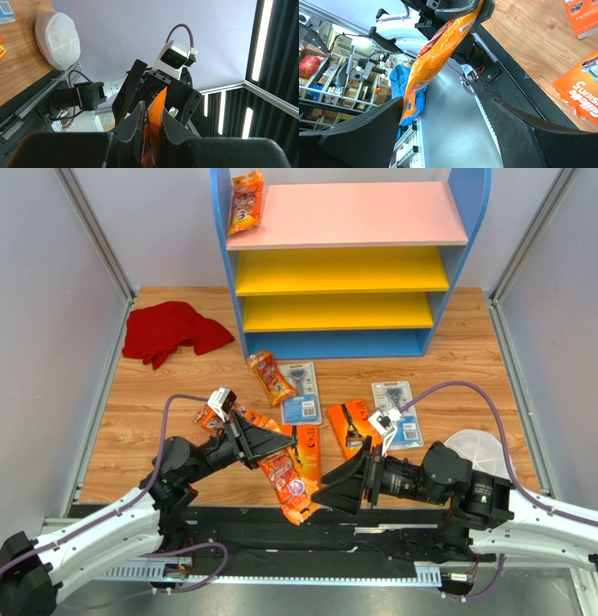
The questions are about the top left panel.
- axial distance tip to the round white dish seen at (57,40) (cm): 29
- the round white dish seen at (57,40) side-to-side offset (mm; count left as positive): 267
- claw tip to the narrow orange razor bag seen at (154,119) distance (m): 0.05
